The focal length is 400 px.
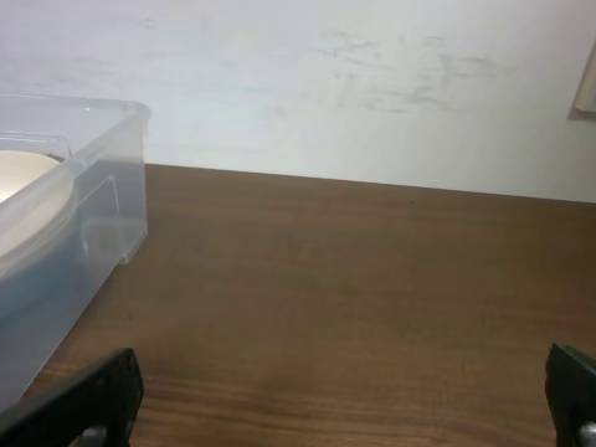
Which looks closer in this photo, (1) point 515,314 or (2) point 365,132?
(1) point 515,314

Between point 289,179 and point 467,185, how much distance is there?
27.7 cm

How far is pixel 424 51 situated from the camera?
20.70 inches

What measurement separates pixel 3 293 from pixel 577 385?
28.8 cm

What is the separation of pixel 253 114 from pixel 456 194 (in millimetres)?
328

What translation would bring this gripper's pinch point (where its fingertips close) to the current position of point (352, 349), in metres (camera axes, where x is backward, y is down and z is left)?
(-0.234, 0.069, -0.036)

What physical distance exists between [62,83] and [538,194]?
0.728 m

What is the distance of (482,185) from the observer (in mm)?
606

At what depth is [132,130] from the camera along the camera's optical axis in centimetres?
39.0

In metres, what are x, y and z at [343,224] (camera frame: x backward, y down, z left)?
(-0.508, 0.001, -0.058)

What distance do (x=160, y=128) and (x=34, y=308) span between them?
1.270 feet

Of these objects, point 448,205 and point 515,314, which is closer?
point 515,314

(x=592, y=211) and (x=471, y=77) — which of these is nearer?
(x=471, y=77)

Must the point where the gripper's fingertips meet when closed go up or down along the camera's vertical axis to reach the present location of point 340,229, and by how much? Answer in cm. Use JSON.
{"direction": "up", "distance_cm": 2.8}

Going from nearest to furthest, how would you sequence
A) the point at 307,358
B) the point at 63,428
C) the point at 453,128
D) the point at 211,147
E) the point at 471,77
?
the point at 63,428
the point at 307,358
the point at 471,77
the point at 453,128
the point at 211,147

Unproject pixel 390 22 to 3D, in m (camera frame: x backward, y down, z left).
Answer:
(-0.515, -0.262, -0.121)

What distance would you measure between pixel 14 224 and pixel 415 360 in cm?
29.0

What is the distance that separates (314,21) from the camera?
52.5 centimetres

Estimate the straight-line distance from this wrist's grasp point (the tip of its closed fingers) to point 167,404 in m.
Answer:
0.229

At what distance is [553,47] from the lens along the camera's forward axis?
503 millimetres

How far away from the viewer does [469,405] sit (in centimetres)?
28.3

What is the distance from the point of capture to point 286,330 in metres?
0.345

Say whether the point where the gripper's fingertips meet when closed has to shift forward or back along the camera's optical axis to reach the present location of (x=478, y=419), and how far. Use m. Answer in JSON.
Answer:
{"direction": "forward", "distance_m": 0.179}

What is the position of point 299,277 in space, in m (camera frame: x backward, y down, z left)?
(-0.410, 0.055, -0.003)

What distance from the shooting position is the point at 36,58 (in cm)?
58.6

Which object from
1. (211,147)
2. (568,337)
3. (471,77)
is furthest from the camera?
(211,147)

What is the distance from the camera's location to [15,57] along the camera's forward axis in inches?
23.14
